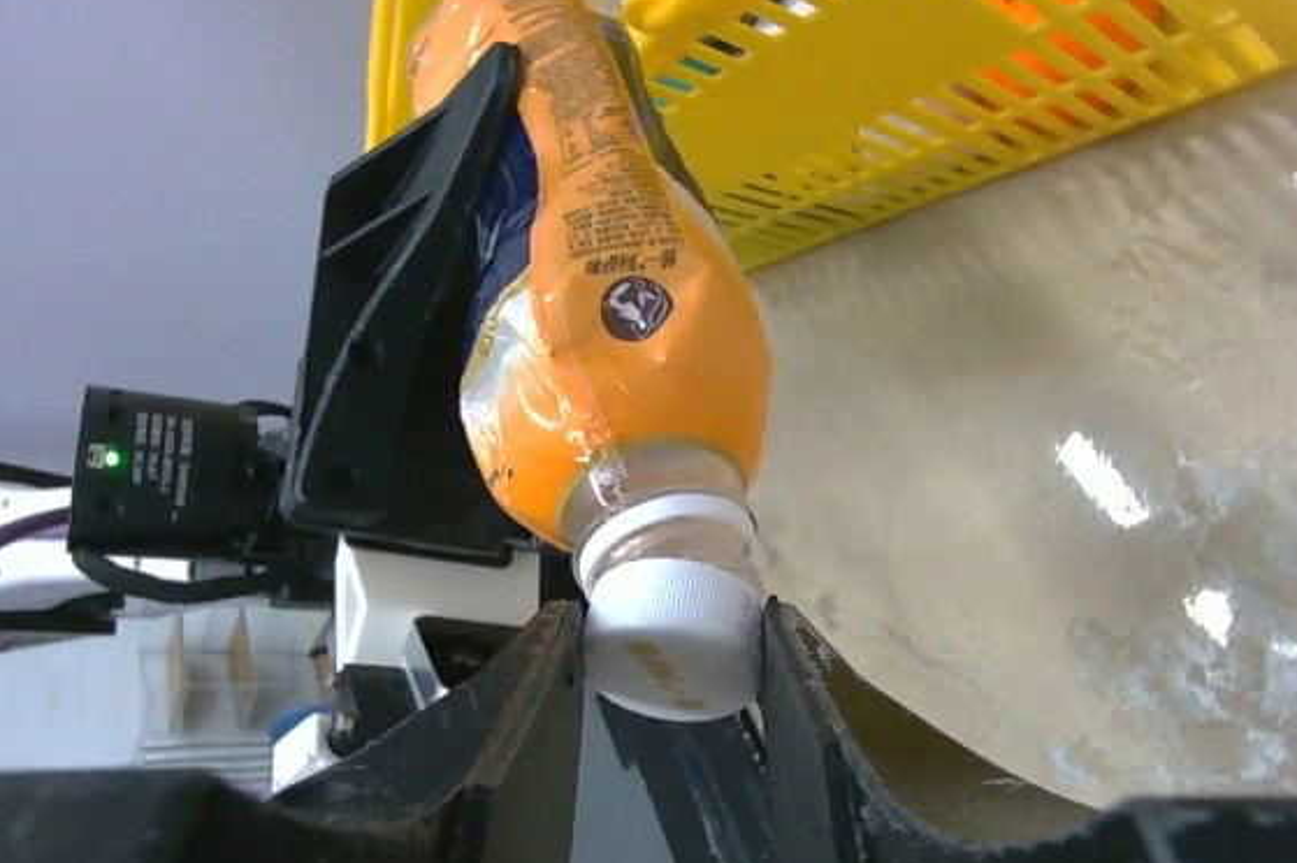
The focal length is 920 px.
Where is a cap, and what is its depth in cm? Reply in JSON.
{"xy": [674, 632], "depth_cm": 14.2}
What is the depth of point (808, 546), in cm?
54.8
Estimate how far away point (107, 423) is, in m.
0.283
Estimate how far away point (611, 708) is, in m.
0.689
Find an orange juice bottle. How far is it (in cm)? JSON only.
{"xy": [616, 365], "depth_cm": 16.5}
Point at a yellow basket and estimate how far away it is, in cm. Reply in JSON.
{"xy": [843, 82], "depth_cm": 34.1}
